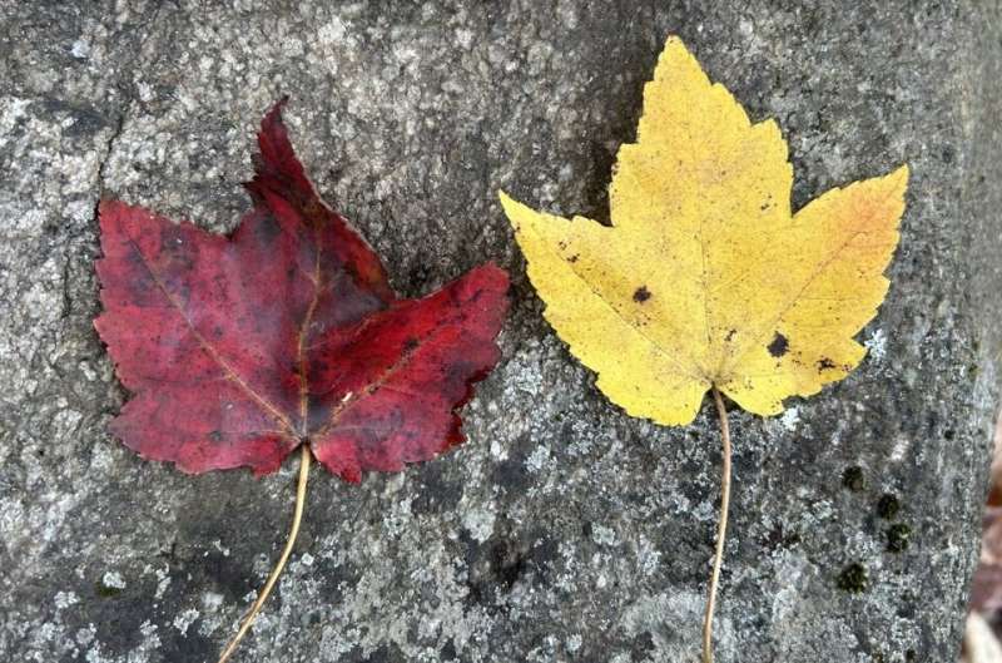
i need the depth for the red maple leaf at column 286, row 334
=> Roughly 29.7 cm from the viewpoint.
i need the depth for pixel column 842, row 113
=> Roughly 31.5 cm from the viewpoint.
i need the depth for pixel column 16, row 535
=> Roughly 29.5 cm from the viewpoint.
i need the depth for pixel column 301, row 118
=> Roughly 31.1 cm from the viewpoint.
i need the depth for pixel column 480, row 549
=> Roughly 30.9 cm from the viewpoint.
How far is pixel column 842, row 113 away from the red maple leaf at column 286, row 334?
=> Estimated: 13.0 cm.
